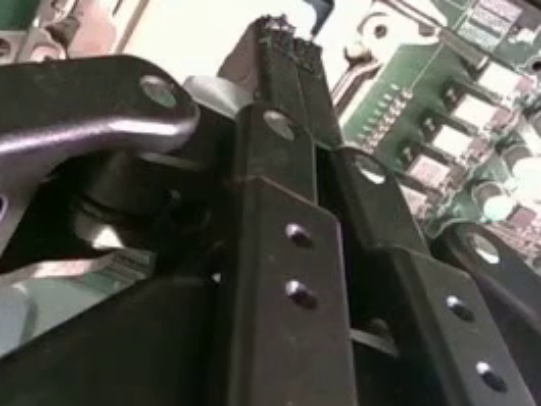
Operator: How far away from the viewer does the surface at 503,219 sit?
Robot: Estimated at 24.1 cm.
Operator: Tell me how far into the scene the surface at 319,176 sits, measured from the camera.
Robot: Around 12.8 cm.
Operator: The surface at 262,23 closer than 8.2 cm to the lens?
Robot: No
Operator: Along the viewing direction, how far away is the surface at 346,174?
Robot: That's 12.5 cm.
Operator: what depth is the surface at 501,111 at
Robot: 22.0 cm.
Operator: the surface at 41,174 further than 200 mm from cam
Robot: No
